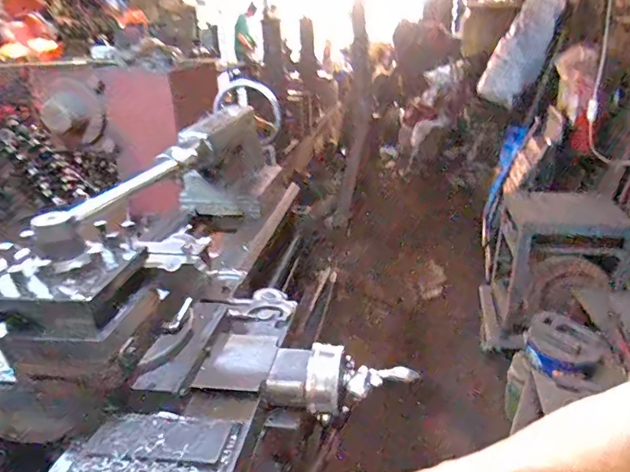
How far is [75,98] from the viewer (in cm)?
154.2

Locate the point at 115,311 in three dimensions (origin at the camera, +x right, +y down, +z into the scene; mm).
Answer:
(-244, 94, 597)

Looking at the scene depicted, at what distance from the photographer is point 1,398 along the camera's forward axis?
2.181 ft

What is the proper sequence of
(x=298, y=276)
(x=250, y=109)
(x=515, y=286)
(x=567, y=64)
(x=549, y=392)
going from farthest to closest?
(x=567, y=64), (x=515, y=286), (x=298, y=276), (x=250, y=109), (x=549, y=392)

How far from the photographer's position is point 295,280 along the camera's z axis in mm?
1709

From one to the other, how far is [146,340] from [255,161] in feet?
3.07

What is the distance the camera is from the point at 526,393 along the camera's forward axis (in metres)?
1.49

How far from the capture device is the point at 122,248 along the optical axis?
60.7cm

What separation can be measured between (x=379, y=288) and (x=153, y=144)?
1.30 meters

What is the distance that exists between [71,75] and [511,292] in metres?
1.79

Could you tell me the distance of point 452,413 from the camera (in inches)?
69.94

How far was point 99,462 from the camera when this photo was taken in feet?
1.84

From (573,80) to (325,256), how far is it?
63.74 inches

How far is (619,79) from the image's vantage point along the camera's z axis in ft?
5.35

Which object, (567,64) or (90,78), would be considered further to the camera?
(567,64)

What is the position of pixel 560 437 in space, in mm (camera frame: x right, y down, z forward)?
(208, 170, 369)

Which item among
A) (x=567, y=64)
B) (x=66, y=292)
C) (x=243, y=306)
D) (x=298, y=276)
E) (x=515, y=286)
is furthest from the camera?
(x=567, y=64)

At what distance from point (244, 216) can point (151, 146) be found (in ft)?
1.87

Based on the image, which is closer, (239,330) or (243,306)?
(239,330)

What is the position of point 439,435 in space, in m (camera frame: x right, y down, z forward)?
(0.480, 0.767, 1.719)

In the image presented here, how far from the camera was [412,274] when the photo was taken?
250.3 cm

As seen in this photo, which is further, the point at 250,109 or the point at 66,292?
the point at 250,109

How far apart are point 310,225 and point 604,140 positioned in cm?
164.8
